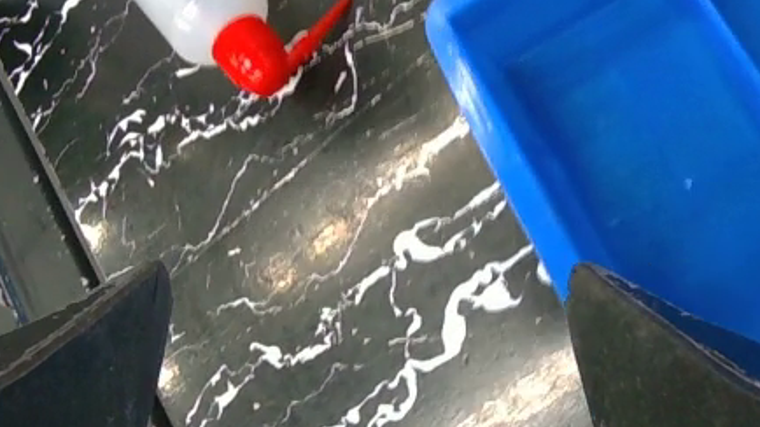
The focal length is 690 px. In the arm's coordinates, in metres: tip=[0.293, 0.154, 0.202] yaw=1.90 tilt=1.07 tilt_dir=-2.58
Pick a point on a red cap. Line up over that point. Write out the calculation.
Red cap: at (249, 49)
Going straight down, the gripper lands at: (529, 287)
Error right in the image ~ -0.130 m
Error up in the image ~ 0.121 m
Image right, in the arm's axes = (cos(yaw), sin(yaw)) = (cos(1.90), sin(1.90)) = (-0.323, 0.946)
Image up, in the arm's axes = (-sin(yaw), cos(yaw)) = (-0.946, -0.323)
Move = error right * image right + error up * image up = -0.130 * (-0.323, 0.946) + 0.121 * (-0.946, -0.323) = (-0.072, -0.162) m
Target = tip + move = (0.293, 0.154) + (-0.072, -0.162) = (0.221, -0.008) m
Length of the move = sqrt((-0.072)**2 + (-0.162)**2) = 0.177 m
Lined up to begin with (within 0.02 m)? 0.177 >= 0.02, so no
